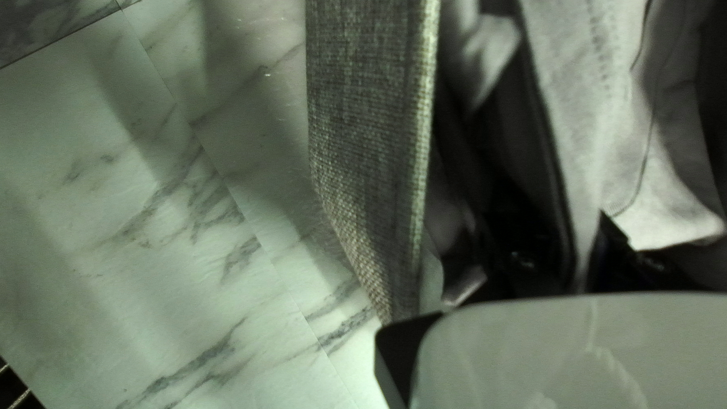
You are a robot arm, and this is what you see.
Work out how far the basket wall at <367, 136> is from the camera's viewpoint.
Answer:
11.4 centimeters
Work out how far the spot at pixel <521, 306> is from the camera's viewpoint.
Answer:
7.7 centimeters
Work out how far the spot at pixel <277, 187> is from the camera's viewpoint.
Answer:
22.7 centimeters
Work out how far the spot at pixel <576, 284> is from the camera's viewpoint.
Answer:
12.4 centimeters
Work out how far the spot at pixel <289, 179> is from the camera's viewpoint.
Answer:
22.7 centimeters
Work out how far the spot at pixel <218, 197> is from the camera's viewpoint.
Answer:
22.4 centimeters
